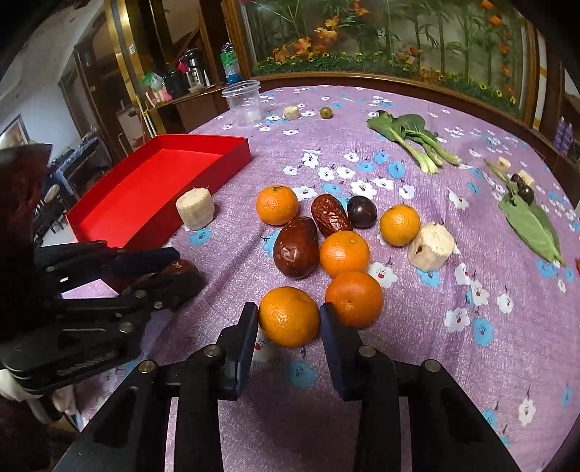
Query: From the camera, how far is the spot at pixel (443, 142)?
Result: Around 27.0 cm.
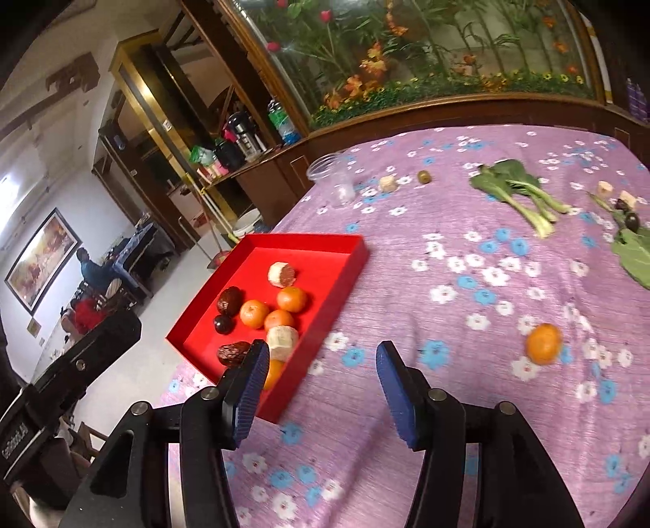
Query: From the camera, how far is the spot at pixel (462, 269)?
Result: Around 23.8 cm.
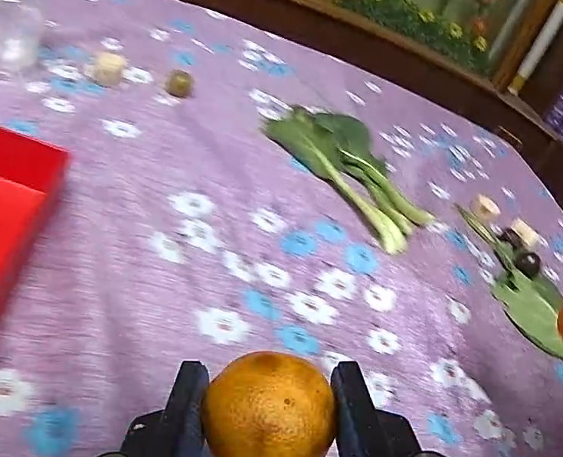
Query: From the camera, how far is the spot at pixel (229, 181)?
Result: Around 33.5 cm.
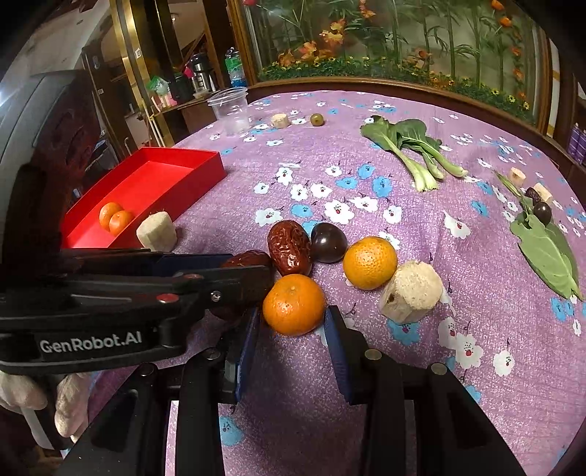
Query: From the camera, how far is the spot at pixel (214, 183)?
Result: Around 25.3 cm.
